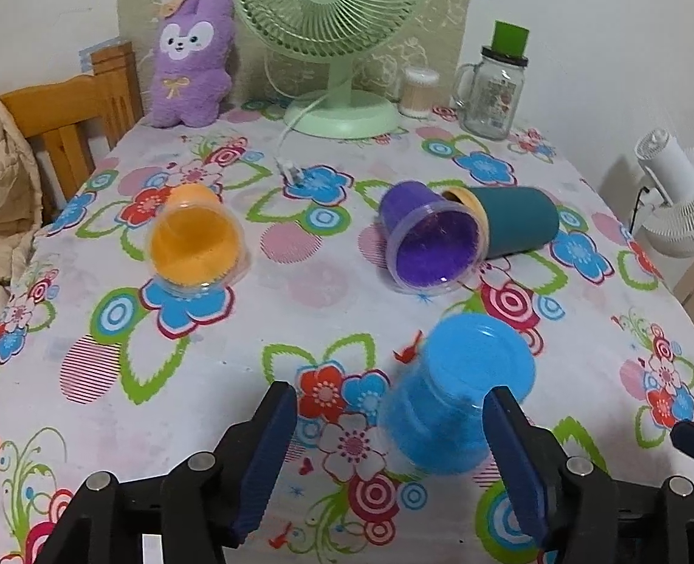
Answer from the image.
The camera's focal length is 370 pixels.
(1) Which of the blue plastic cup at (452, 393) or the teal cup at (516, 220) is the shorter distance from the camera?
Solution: the blue plastic cup
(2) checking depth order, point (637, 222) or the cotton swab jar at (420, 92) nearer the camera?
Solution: the cotton swab jar at (420, 92)
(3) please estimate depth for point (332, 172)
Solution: 16.3in
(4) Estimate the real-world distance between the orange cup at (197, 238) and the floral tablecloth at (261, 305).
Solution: 3.6in
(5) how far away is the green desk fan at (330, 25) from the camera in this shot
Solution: 13.5in
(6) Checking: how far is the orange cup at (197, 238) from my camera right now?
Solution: 12.0in
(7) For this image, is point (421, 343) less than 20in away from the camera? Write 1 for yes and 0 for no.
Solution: 1
